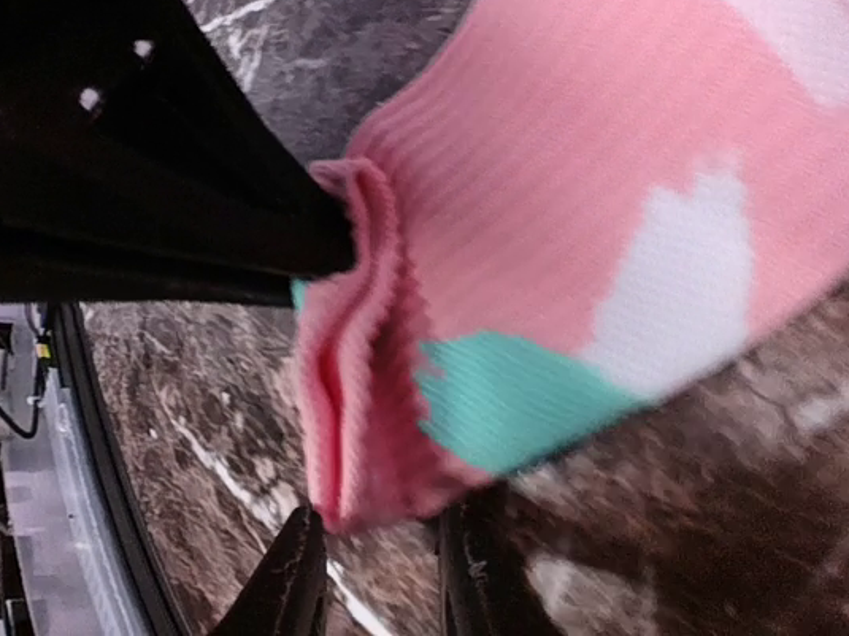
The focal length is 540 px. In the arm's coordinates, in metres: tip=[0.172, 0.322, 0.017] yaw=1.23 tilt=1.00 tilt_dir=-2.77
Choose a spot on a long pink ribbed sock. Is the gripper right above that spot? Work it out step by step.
Long pink ribbed sock: pixel (645, 153)
Spot straight below the gripper: (383, 532)
Error right in the picture ≈ 0.052 m
Error up in the picture ≈ 0.061 m
Picture right, in the arm's axes = (cos(yaw), sin(yaw)) = (cos(1.23), sin(1.23)) = (0.334, 0.942)
Picture up, in the arm's axes = (-sin(yaw), cos(yaw)) = (-0.942, 0.334)
Move = error right × picture right + error up × picture up = 0.052 × (0.334, 0.942) + 0.061 × (-0.942, 0.334) = (-0.040, 0.069) m
New position = tip + move = (0.172, 0.322) + (-0.040, 0.069) = (0.132, 0.391) m
Distance to move = √((-0.040)² + 0.069²) = 0.080 m
Lined up (within 0.02 m)? 0.080 ≥ 0.02, so no
